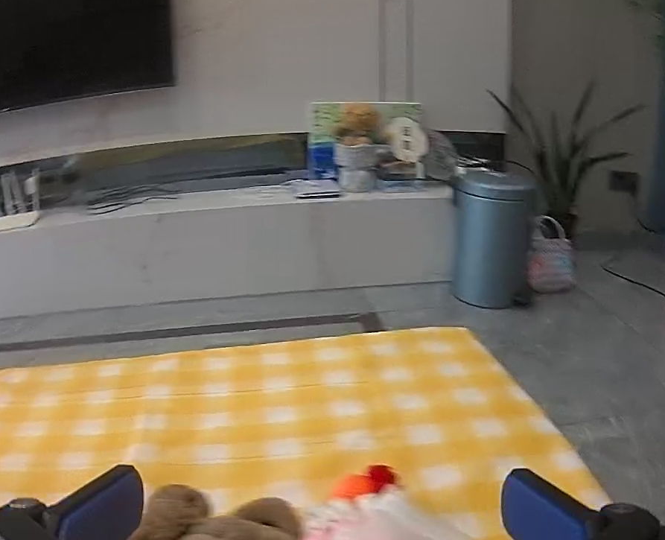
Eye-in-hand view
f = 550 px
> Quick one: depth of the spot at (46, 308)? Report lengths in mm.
~1627 mm.
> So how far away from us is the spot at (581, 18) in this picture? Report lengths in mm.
~1837 mm.
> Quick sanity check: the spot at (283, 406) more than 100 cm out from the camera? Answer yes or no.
No.
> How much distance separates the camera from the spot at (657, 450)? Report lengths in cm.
~97.7 cm.
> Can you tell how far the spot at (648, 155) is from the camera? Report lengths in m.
~2.073 m.
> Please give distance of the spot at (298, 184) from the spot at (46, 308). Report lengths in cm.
~92.0 cm.
